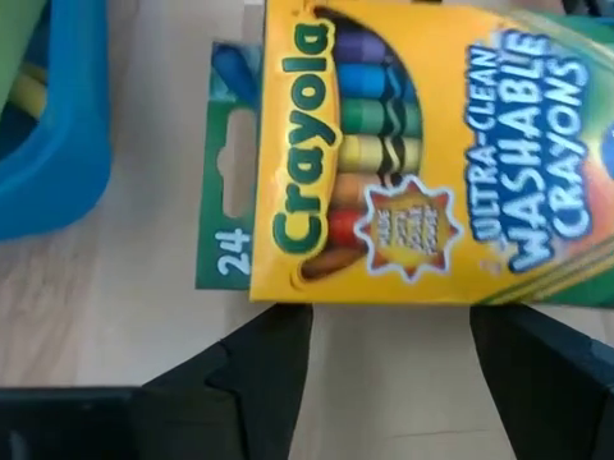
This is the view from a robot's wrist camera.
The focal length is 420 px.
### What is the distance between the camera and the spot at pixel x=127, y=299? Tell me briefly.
I'd estimate 14.1 cm.

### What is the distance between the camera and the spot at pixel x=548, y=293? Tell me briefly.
I'd estimate 8.0 cm.

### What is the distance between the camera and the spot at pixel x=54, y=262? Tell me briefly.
I'd estimate 14.7 cm.

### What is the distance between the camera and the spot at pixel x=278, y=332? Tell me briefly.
I'd estimate 7.9 cm.

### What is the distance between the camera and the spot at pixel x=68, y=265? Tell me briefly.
I'd estimate 14.6 cm.

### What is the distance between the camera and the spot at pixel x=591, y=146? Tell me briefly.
I'd estimate 8.4 cm.

